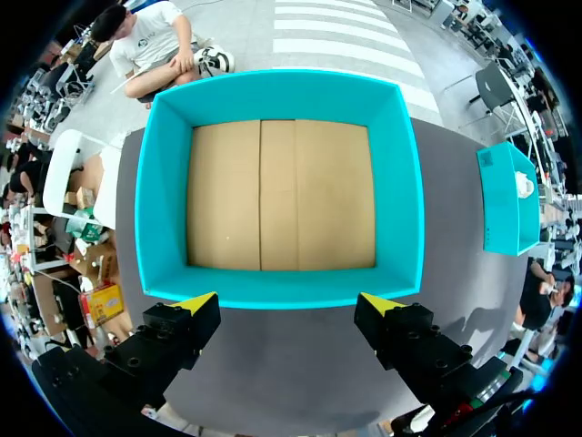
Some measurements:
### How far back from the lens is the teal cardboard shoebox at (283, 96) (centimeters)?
About 25.5 cm.

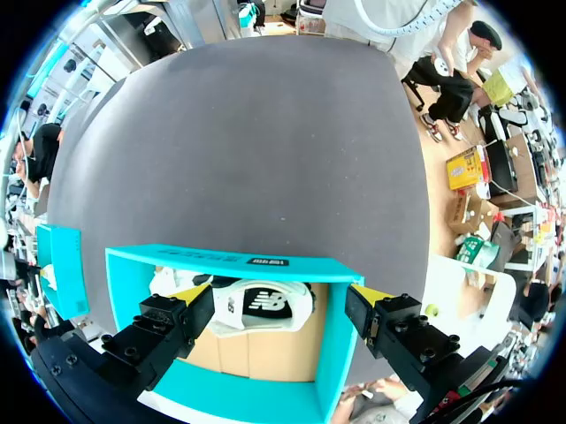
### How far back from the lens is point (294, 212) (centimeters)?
About 33.0 cm.

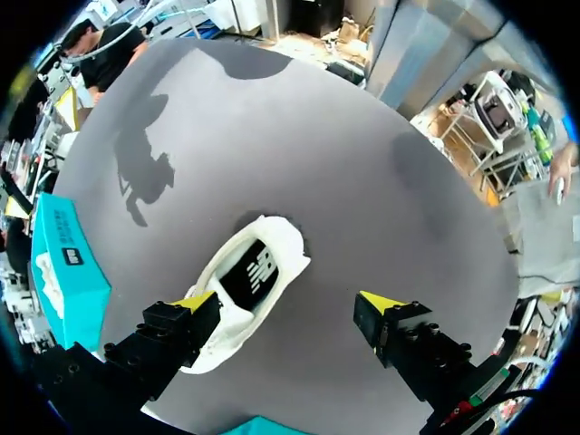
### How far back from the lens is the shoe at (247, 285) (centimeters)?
About 22.3 cm.

